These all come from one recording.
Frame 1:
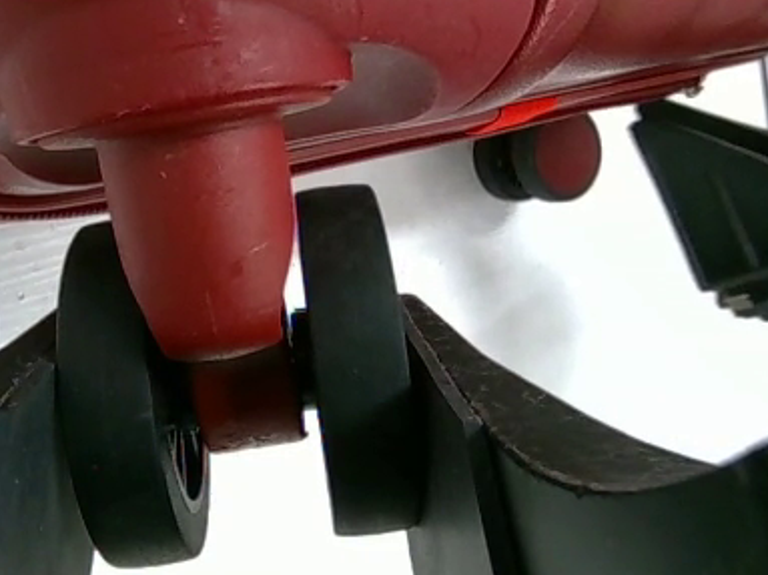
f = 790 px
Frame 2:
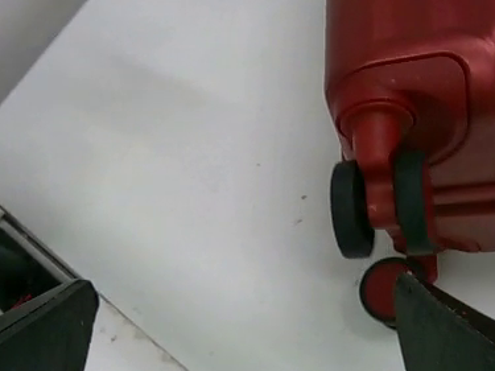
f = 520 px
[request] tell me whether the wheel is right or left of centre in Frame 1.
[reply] left
